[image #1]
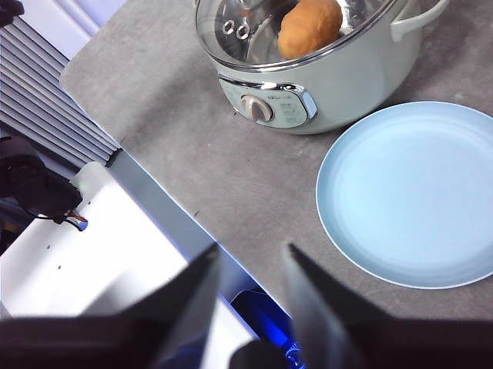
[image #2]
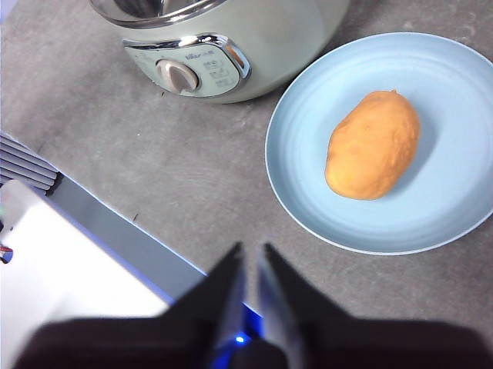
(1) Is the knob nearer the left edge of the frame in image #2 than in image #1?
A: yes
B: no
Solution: A
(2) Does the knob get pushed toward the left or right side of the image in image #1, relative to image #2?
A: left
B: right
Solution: B
